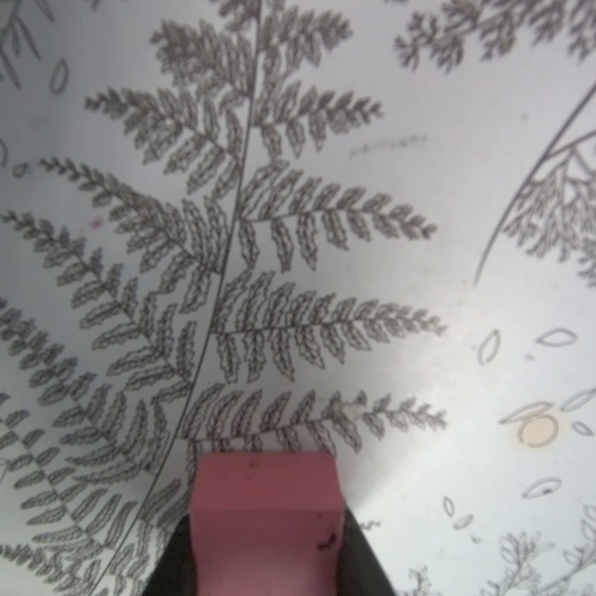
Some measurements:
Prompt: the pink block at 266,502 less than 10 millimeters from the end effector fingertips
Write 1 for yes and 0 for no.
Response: 0

